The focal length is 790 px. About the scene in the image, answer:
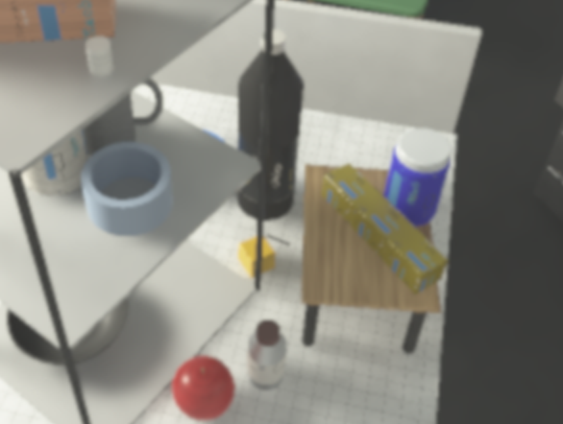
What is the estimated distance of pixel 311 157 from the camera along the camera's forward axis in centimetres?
128.3

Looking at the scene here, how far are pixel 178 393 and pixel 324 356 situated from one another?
20.8cm

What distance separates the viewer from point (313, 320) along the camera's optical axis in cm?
101.1

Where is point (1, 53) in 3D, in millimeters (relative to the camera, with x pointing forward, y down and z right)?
(645, -133, -235)

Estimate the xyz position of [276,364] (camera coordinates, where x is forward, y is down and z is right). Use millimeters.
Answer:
(971, 184, -7)

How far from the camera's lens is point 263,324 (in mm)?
956

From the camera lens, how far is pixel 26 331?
3.360 feet

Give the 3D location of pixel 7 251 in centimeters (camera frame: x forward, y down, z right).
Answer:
(81.9, 4.2, -28.8)

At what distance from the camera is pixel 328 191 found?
104.1 centimetres

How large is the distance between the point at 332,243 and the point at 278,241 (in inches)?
6.72

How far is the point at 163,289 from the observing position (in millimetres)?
1097

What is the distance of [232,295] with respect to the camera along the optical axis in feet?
3.60

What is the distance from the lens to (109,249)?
828 mm

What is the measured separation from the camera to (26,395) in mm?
985

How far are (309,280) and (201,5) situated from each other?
39.7cm
